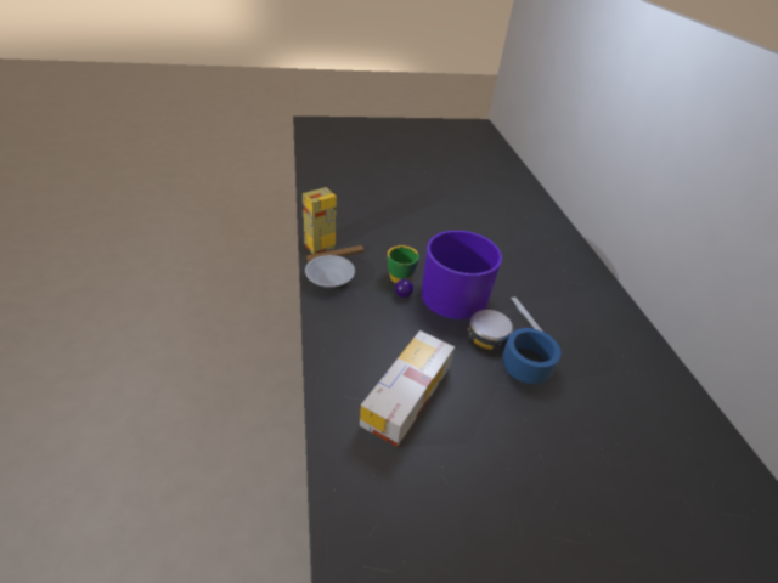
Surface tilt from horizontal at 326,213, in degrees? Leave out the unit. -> 90
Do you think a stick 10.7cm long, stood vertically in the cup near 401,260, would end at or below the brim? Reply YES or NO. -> NO
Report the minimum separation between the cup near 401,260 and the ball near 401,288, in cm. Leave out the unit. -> 1.1
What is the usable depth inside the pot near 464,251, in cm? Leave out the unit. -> 11.7
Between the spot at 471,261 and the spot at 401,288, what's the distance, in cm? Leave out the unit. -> 17.7
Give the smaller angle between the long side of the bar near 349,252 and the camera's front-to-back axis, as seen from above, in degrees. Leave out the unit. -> 62
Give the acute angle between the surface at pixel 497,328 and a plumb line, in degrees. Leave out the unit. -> 90
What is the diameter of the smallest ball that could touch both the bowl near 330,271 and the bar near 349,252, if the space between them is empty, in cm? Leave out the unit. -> 2.2
